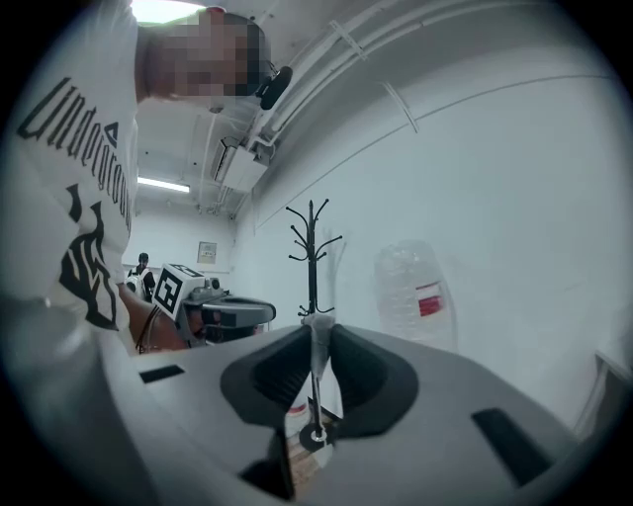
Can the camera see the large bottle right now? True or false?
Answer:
true
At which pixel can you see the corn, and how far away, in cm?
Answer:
corn not visible
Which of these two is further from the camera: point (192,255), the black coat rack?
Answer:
point (192,255)
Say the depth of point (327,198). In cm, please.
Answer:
121.2
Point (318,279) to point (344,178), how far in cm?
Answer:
82.3
